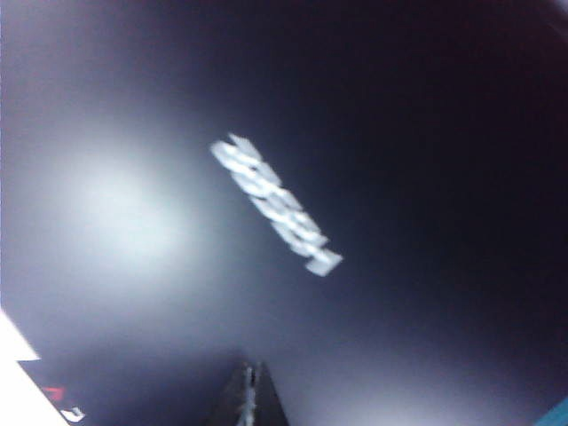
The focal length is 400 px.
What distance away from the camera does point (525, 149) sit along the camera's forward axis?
0.643 ft

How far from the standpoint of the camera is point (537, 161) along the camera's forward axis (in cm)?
19.6

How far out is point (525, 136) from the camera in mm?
196

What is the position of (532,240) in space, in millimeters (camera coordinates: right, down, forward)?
(118, 14, 197)

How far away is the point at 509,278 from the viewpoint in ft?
0.646

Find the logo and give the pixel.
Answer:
[275,203]

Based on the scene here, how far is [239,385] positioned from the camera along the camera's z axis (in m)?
0.086

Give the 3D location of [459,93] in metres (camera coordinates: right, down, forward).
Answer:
(0.081, -0.056, 0.194)

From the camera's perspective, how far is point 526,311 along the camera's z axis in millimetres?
197

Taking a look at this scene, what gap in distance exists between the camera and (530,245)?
197 millimetres

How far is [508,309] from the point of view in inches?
7.75
